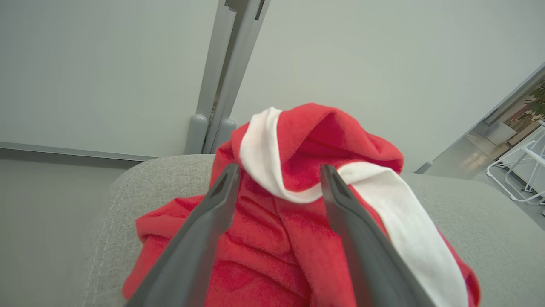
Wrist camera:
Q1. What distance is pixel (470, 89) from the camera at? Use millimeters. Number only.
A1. 606

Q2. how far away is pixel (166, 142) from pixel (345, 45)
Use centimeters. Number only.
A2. 48.6

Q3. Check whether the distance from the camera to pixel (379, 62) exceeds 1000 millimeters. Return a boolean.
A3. False

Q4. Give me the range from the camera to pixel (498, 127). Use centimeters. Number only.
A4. 265.3

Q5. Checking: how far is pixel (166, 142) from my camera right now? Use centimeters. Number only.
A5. 52.9

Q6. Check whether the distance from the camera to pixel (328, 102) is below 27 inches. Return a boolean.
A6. True

